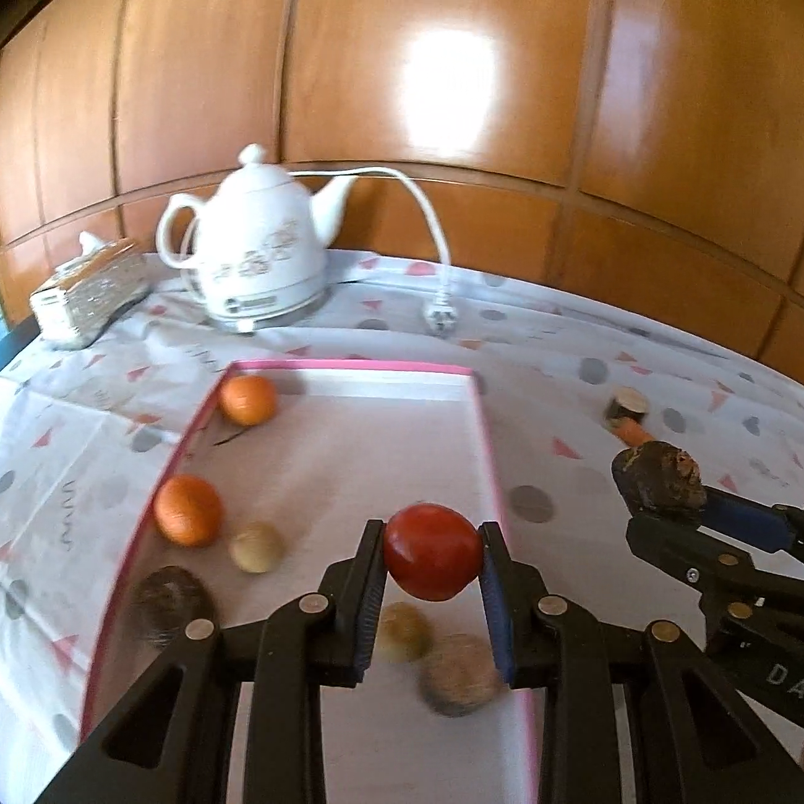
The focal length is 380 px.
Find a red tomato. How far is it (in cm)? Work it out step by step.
Position in the image: (431, 548)
Edges: (398, 512), (463, 587)
Size in the image = √((463 - 398)² + (587 - 512)²) = 99 px
Actual size ≈ 2.9 cm
Distance = focal length · actual size / size in the image = 380 · 2.9 / 99 = 11.1 cm
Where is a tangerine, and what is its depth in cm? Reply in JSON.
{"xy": [187, 509], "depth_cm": 16.1}
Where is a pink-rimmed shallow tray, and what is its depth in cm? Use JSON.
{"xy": [363, 439], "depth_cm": 25.5}
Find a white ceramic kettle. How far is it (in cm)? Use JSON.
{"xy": [263, 232], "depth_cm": 30.5}
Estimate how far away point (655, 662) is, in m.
0.056
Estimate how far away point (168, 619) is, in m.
0.127
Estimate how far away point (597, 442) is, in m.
0.283
